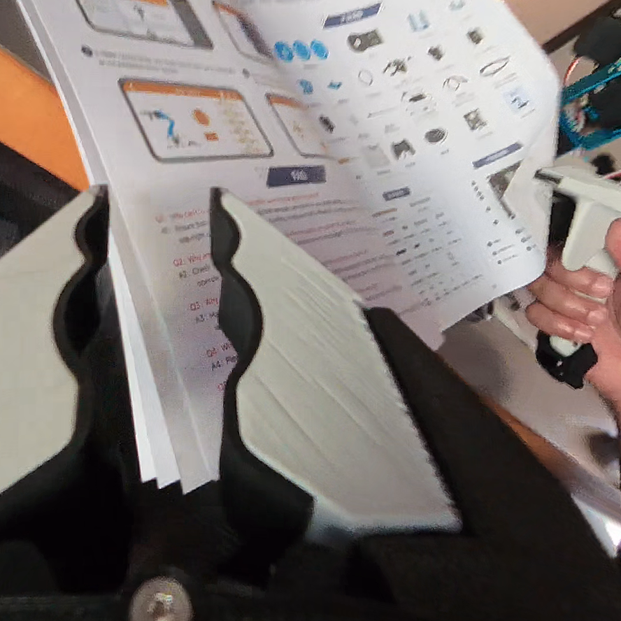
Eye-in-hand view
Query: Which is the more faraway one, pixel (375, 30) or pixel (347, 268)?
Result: pixel (375, 30)
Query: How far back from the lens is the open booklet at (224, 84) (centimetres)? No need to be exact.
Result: 25
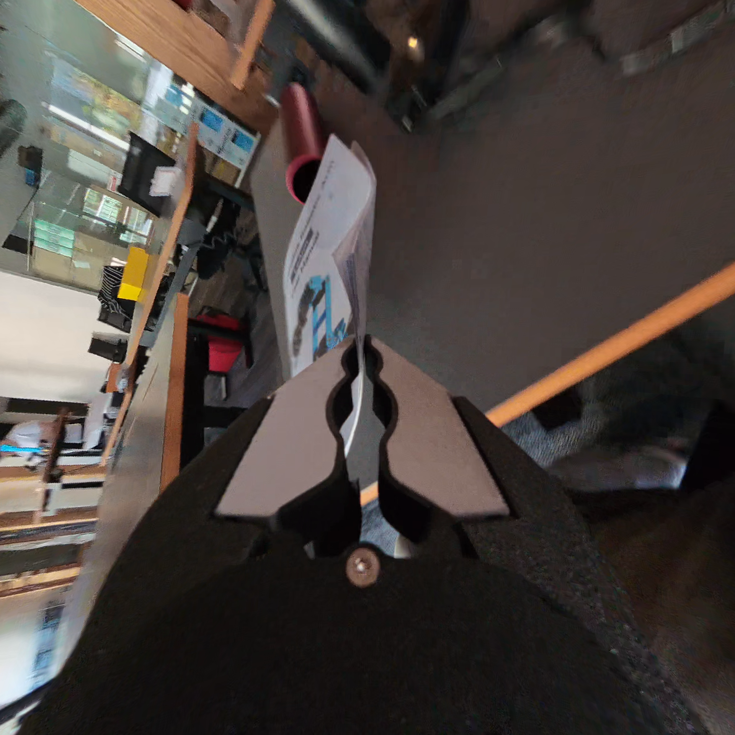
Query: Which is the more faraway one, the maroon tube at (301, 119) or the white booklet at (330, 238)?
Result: maroon tube
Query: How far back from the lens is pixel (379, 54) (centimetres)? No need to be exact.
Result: 35
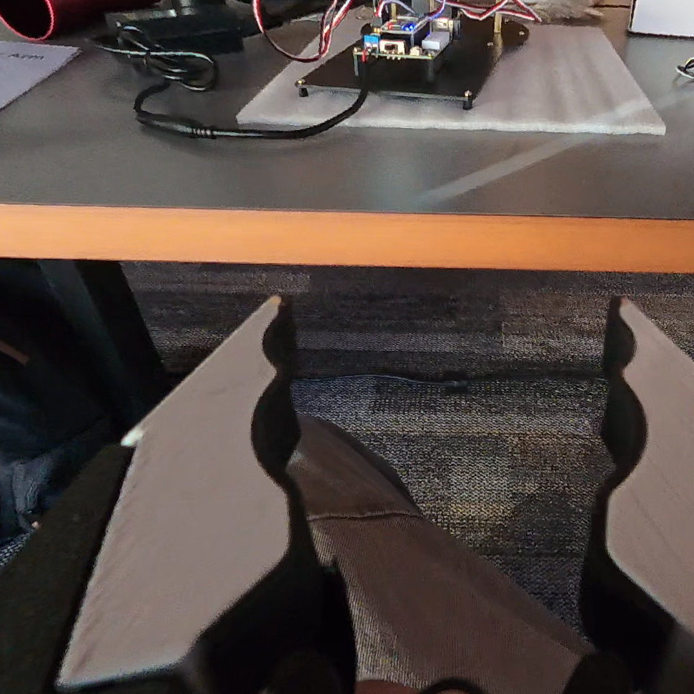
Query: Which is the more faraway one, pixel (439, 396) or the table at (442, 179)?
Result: pixel (439, 396)
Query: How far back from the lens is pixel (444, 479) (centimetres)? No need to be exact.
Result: 101
